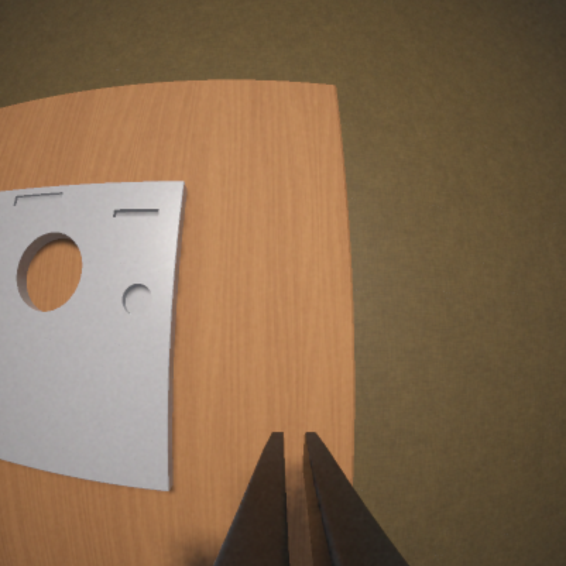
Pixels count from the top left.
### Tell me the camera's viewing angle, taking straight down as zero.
13 degrees.

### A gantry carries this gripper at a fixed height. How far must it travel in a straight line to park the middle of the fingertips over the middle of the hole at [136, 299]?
11.1 cm.

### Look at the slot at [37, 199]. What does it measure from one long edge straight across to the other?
0.8 cm.

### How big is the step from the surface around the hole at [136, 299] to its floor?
0.6 cm.

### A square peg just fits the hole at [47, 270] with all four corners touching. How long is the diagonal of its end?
5.5 cm.

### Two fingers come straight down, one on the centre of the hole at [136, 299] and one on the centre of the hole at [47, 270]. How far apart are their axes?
7.0 cm.

